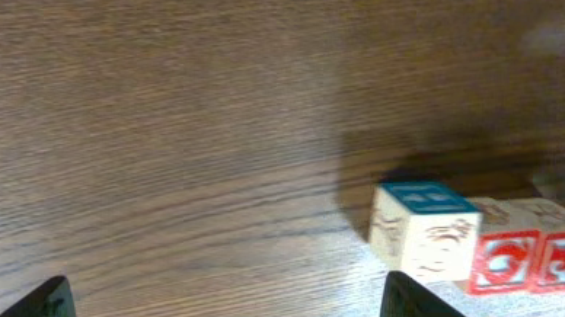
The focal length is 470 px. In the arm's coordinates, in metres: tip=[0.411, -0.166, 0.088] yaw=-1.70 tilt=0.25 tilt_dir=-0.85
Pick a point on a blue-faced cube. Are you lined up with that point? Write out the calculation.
Blue-faced cube: pixel (425, 218)
Spot straight below the gripper: (187, 155)
Offset right in the picture ≈ 0.088 m
Offset up in the picture ≈ -0.021 m
Picture right, in the arm's axes = (cos(yaw), sin(yaw)) = (cos(-1.70), sin(-1.70)) = (-0.129, -0.992)
Picture up, in the arm's axes = (-sin(yaw), cos(yaw)) = (0.992, -0.129)
Move = offset right × picture right + offset up × picture up = 0.088 × (-0.129, -0.992) + (-0.021) × (0.992, -0.129) = (-0.032, -0.085) m
Goal = tip + move = (0.411, -0.166) + (-0.032, -0.085) = (0.379, -0.251) m
Distance to move = √((-0.032)² + (-0.085)²) = 0.091 m
Lined up (within 0.02 m)? 0.091 ≥ 0.02, so no
